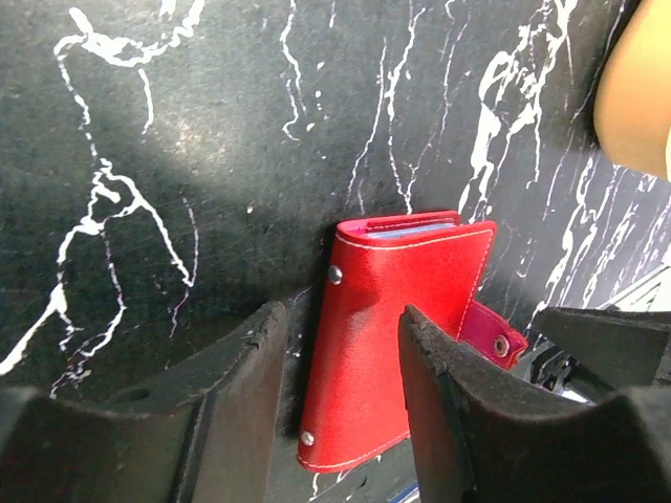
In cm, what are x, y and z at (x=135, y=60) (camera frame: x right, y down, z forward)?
(-4.2, -4.0, 9.5)

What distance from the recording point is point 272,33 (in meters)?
0.112

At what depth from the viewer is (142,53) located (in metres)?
0.095

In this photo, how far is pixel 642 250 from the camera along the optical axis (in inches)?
19.49

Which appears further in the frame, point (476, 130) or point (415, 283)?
point (476, 130)

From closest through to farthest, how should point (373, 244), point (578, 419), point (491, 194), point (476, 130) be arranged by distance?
1. point (578, 419)
2. point (373, 244)
3. point (476, 130)
4. point (491, 194)

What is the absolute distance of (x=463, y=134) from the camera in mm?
181

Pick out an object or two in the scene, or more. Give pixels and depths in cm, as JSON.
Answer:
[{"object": "holder", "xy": [383, 335], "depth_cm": 16.7}]

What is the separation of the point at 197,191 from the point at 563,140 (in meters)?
0.211

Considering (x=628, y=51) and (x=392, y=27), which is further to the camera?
(x=628, y=51)

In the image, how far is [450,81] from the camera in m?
0.163

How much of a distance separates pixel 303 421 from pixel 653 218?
0.462 meters

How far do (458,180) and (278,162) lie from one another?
0.094m

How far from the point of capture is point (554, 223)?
28.5 centimetres

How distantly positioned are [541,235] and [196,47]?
243 mm

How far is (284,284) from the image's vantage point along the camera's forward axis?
0.494 feet

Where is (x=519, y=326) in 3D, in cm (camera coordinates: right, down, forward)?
(13.4, 5.5, 32.5)

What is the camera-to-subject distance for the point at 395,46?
0.456 feet
